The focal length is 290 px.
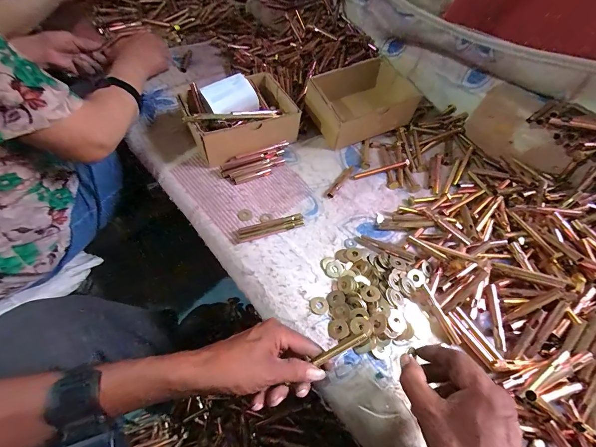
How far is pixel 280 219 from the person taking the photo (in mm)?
456

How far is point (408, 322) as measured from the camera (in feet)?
1.252

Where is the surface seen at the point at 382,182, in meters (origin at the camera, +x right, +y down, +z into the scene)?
(0.154, -0.075, 0.526)

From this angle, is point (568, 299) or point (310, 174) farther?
point (310, 174)

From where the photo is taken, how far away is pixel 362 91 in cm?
62.4

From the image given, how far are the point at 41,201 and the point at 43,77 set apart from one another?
21.0 centimetres

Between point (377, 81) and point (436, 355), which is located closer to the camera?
point (436, 355)

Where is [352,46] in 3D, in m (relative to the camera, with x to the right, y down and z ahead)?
(0.125, -0.409, 0.664)

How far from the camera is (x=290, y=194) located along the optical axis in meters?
0.499

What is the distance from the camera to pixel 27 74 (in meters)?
0.339

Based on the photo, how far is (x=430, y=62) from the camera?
64.0 cm

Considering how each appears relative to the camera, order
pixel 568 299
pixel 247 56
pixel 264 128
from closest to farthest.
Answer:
pixel 568 299 → pixel 264 128 → pixel 247 56

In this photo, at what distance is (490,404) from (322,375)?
15.3 cm

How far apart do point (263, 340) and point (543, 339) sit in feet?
1.163

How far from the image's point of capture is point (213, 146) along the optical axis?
0.481 meters

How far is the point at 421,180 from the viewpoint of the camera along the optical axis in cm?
54.2

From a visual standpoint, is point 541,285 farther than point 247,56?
No

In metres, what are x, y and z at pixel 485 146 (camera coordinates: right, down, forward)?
(0.382, -0.156, 0.585)

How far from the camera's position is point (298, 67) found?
649 millimetres

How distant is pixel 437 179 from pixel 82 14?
0.922 meters

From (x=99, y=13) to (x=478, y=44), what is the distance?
34.63 inches

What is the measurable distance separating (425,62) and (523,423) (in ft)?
2.225

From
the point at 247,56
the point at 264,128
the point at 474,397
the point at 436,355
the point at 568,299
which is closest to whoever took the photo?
the point at 474,397
